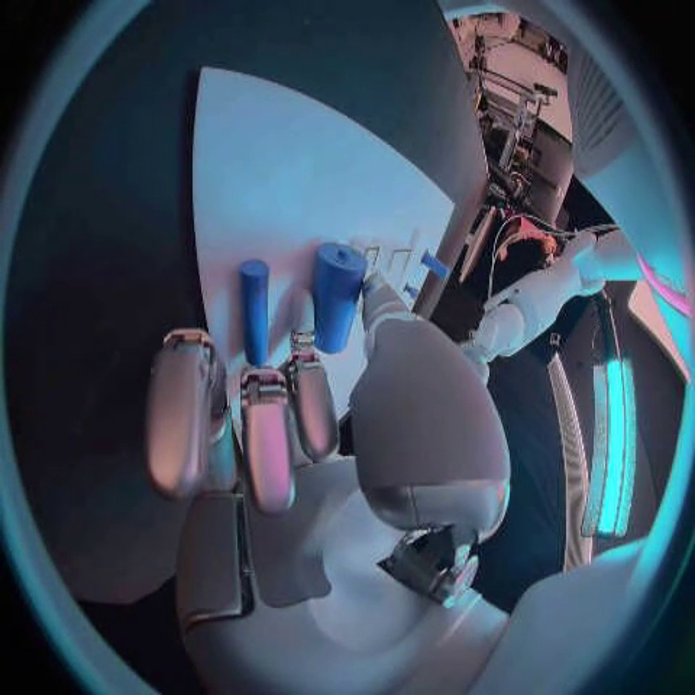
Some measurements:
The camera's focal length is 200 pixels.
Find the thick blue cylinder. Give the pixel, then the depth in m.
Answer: (336, 294), 0.123 meters
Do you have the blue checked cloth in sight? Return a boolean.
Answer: False
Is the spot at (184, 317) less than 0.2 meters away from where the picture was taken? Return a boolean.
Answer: True
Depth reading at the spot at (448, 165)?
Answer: 0.202 meters.
